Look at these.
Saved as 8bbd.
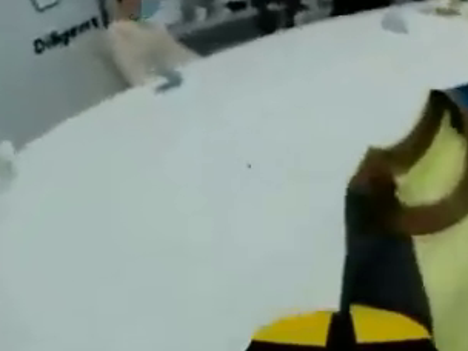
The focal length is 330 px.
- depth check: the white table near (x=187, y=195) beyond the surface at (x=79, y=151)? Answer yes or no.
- no
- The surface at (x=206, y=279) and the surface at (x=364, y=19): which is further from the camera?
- the surface at (x=364, y=19)
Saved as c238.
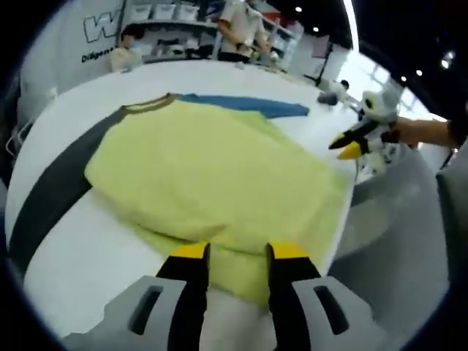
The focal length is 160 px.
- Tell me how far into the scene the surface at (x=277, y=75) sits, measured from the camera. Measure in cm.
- 111.1 cm
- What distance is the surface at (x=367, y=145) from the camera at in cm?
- 21.4 cm
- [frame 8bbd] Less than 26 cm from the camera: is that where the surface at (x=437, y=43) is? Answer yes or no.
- no
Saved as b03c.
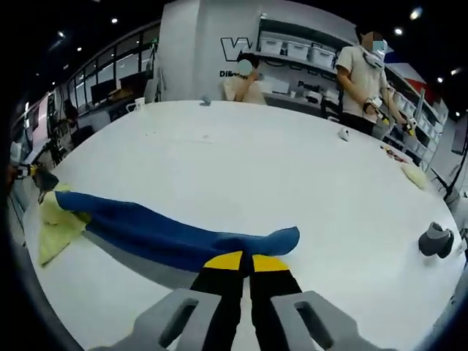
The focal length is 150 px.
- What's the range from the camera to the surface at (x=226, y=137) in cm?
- 40.6 cm
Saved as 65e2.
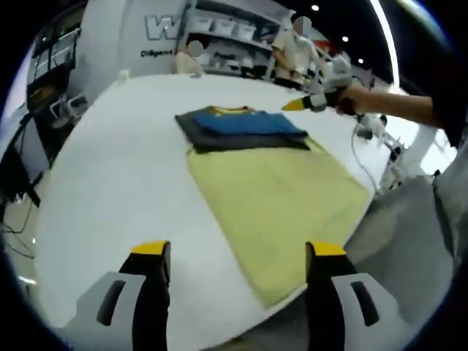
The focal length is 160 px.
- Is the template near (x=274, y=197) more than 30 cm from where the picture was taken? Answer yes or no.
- no
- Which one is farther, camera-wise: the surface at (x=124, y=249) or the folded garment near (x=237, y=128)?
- the folded garment near (x=237, y=128)
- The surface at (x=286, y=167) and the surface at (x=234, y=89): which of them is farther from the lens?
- the surface at (x=234, y=89)
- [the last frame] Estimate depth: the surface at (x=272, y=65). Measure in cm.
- 217.5 cm
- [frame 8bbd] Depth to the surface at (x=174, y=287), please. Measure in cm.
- 23.7 cm
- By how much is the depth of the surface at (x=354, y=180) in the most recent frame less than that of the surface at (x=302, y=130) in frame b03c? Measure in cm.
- 18.0 cm
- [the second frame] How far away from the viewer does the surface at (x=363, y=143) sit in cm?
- 22.0 cm
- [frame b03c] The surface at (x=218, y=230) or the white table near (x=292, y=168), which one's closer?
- the surface at (x=218, y=230)
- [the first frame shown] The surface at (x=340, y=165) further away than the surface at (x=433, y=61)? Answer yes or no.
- no
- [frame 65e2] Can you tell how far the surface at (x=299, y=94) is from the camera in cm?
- 125.1 cm
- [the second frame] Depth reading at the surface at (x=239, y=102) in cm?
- 37.7 cm
